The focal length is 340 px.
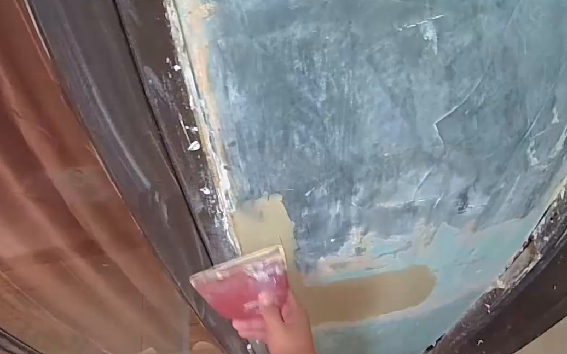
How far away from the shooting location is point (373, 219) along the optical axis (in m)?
0.438

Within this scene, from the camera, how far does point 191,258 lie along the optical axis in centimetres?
45.4

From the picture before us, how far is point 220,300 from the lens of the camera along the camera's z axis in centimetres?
41.9

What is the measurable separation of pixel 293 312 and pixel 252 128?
25.8cm

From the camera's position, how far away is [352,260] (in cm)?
49.8

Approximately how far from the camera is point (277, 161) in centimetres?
34.7

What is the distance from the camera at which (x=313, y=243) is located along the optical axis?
0.455 m

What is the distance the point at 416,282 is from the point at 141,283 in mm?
852

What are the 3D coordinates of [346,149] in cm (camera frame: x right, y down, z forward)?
(6.6, -2.9, 34.8)

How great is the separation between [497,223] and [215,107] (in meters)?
0.501

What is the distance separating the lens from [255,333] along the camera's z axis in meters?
0.426

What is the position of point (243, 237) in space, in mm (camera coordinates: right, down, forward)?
(-50, 76, 421)

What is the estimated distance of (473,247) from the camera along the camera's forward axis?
551 millimetres

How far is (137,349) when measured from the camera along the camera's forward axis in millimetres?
1282

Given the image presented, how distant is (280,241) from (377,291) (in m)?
0.286

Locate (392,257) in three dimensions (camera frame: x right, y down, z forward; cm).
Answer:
(17.7, 12.5, 51.4)
